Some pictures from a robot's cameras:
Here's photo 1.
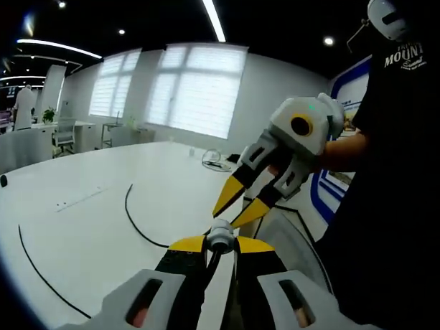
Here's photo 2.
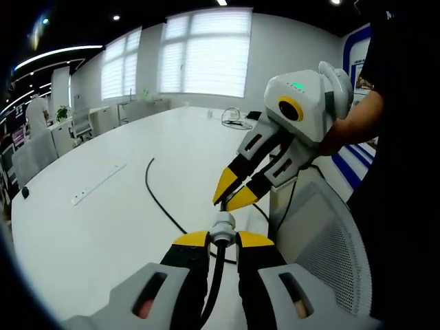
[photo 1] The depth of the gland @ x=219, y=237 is 108 millimetres.
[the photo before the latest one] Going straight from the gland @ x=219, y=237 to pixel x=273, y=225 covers 331 millimetres.
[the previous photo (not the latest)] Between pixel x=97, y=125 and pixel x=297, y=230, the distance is 4237 millimetres.
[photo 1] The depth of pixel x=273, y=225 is 381 millimetres.
